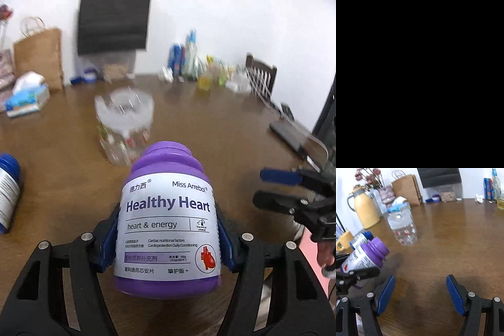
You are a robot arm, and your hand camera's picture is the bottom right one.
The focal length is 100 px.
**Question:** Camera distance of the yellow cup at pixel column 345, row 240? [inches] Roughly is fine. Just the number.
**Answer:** 16

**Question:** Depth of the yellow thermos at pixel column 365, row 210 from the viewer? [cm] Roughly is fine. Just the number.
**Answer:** 52

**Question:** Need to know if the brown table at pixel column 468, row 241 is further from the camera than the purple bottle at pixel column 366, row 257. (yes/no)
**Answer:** Yes.

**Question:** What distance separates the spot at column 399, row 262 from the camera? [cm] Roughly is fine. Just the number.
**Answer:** 23

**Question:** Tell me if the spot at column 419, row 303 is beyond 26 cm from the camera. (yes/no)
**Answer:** No.

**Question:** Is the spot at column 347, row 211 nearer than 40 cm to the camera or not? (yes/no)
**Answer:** No.

